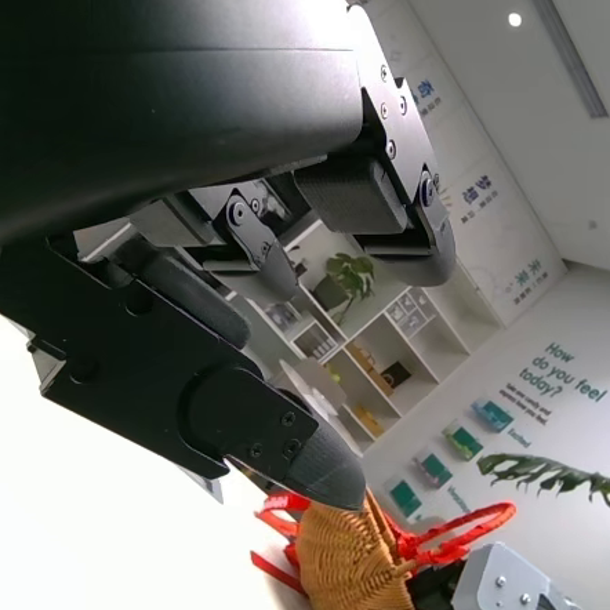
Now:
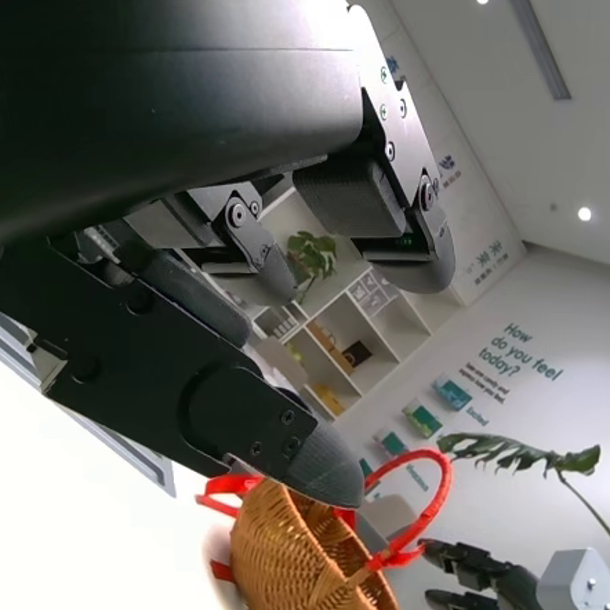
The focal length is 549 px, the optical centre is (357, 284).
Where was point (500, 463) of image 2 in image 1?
[542, 484]
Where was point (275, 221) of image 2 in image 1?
[313, 244]
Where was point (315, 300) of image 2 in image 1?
[354, 321]
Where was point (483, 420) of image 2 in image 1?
[525, 441]
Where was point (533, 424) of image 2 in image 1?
[576, 445]
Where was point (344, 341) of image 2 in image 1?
[383, 362]
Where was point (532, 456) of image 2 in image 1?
[575, 477]
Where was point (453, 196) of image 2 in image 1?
[489, 215]
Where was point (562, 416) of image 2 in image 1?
[607, 437]
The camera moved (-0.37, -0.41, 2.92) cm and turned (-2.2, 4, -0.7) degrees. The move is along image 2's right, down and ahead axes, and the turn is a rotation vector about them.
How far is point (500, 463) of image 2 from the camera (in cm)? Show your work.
Match in image 1: (542, 484)
Lens distortion: small
With the camera's turn undone = (542, 484) rotated by (2.2, -4, 0.7) degrees = (496, 459)
Parallax in x = 496 - 500 = -4 px, too small to triangulate
Depth ≈ 219.0 cm
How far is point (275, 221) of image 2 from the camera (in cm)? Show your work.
Match in image 1: (313, 244)
Lens distortion: small
With the camera's turn undone = (313, 244) rotated by (2.2, -4, 0.7) degrees = (275, 222)
Parallax in y = 222 - 221 = 1 px, too small to triangulate
Depth ≈ 406.3 cm
